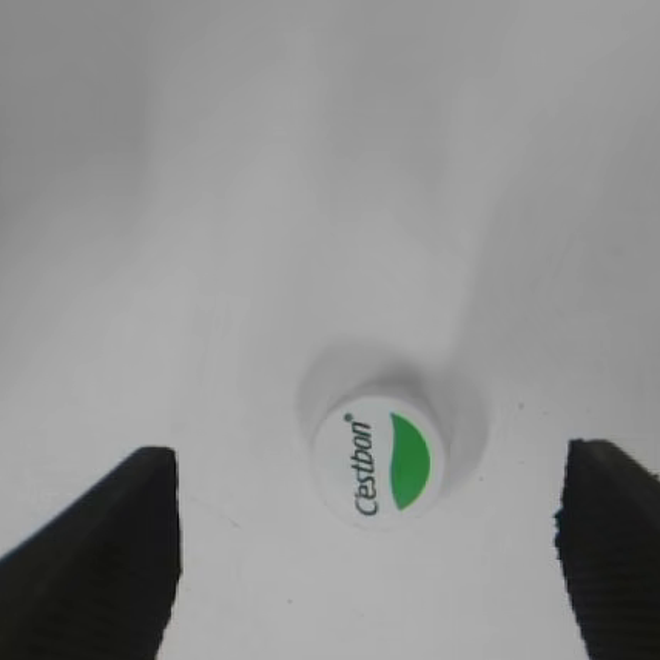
By how much should the gripper move forward to bring its tips level with the cap located at (381, 457)?
A: 0.04 metres
B: 0.07 metres
C: 0.12 metres
A: 0.04 metres
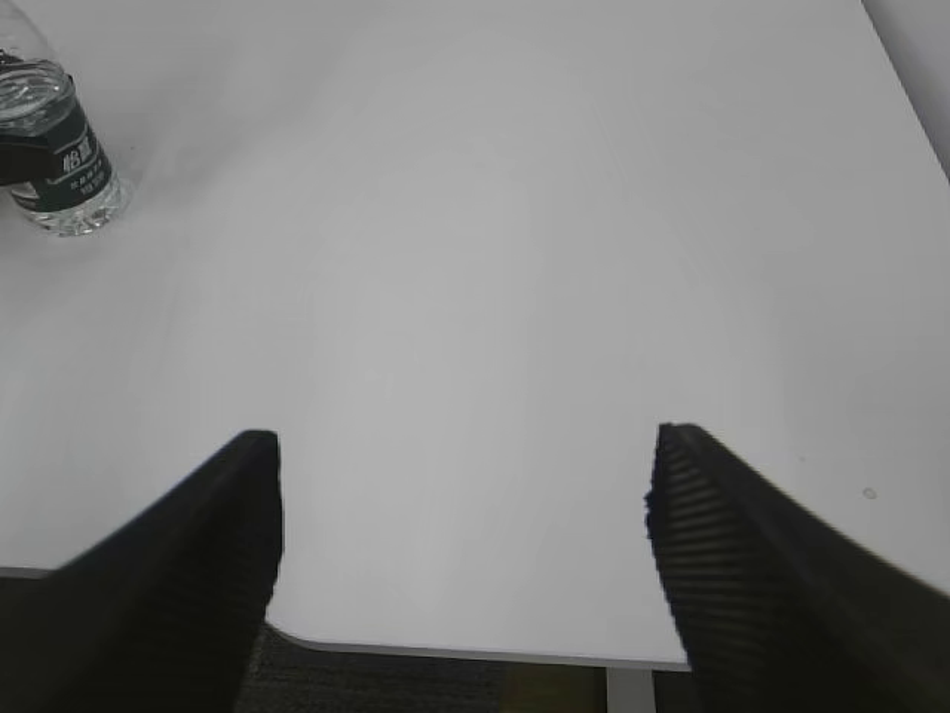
By how much should the gripper move forward to bring its tips level with the bottle located at (58, 165)?
A: 0.31 metres
B: 0.19 metres
C: 0.08 metres
D: 0.12 metres
A: 0.31 metres
